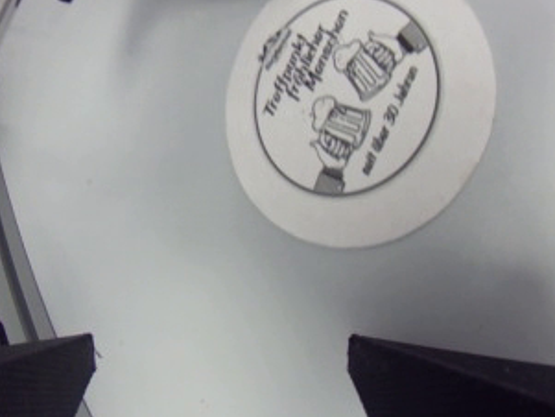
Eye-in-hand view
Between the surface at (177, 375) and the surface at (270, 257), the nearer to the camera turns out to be the surface at (270, 257).
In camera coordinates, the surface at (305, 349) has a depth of 0.140 m.
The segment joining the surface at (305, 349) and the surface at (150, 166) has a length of 0.115 m.
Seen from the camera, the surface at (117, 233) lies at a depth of 0.214 m.
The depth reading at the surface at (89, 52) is 0.245 m.
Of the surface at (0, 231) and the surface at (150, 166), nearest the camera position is the surface at (150, 166).
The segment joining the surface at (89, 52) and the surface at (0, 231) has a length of 0.180 m.
